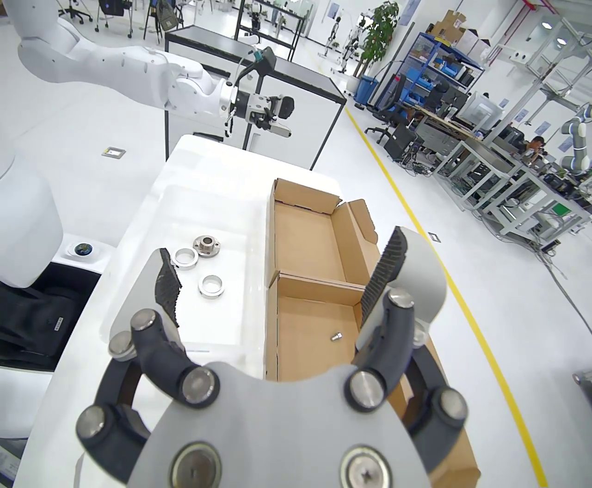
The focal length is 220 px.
What's the depth of the flanged metal hub in this frame? Give it in feet. Answer: About 1.5 ft from the camera.
How far is the spot at pixel [464, 334] from me, looking through this camera? Give it in feet. Answer: About 5.1 ft.
